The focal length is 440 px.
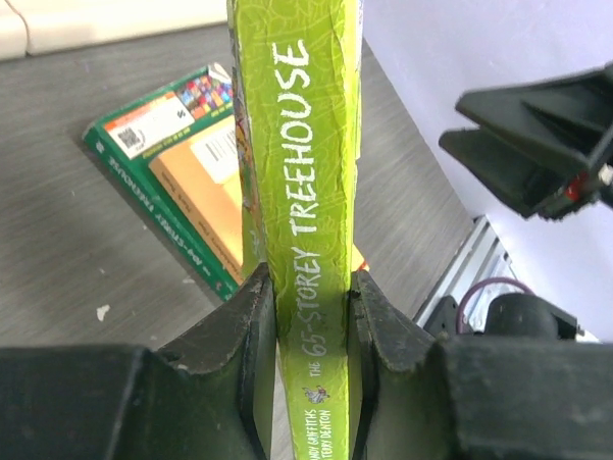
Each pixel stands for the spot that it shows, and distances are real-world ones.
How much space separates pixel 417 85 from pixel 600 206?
0.303 metres

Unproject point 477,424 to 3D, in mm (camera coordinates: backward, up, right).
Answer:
(-33, -15, 13)

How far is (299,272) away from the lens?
120 millimetres

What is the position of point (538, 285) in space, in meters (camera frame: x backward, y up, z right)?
(-0.691, -0.088, 0.370)

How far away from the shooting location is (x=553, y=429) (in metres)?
0.030

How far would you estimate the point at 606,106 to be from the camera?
0.241 meters

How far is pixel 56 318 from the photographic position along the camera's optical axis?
26.6cm

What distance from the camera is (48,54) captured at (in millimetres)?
316

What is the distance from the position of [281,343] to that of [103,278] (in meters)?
0.197

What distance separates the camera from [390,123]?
597mm

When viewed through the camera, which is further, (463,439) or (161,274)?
(161,274)

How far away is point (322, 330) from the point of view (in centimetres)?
13.3

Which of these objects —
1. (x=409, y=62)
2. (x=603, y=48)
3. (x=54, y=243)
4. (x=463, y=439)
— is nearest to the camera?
(x=463, y=439)

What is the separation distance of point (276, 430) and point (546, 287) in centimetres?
53.7

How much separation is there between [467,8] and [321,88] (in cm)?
57.0

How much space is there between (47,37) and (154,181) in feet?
0.392

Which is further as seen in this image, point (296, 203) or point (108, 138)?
point (108, 138)

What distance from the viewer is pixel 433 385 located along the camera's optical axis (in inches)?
1.58

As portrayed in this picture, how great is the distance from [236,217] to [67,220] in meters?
0.110

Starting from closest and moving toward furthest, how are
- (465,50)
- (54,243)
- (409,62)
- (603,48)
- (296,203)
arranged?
(296,203) → (54,243) → (603,48) → (465,50) → (409,62)

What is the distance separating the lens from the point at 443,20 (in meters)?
0.577

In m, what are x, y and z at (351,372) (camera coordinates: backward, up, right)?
(-0.114, -0.037, 0.012)

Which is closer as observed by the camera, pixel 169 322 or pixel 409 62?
pixel 169 322
